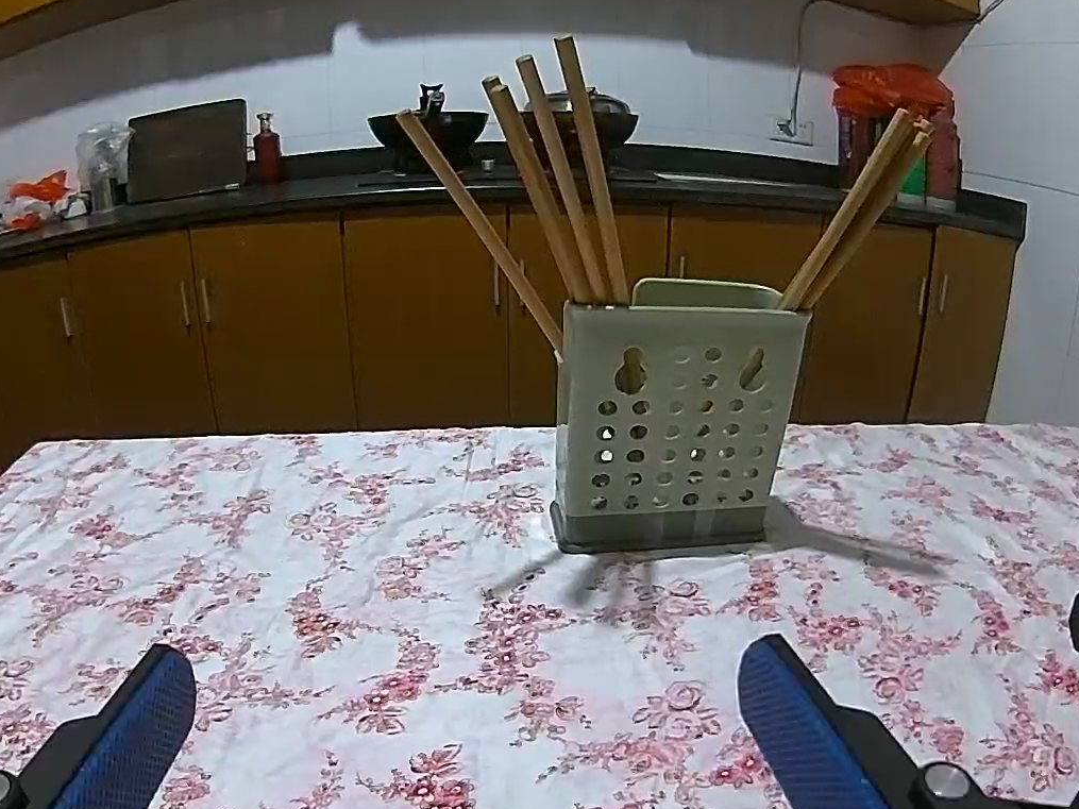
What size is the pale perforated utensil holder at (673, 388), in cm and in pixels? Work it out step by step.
Real size ≈ 15.5 cm
Opposite edges: (674, 547), (686, 281)
Size in pixels = √((686 - 674)² + (547 - 281)²) = 266 px
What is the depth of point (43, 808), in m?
0.063
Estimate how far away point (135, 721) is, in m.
0.088
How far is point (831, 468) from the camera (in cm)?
44.8
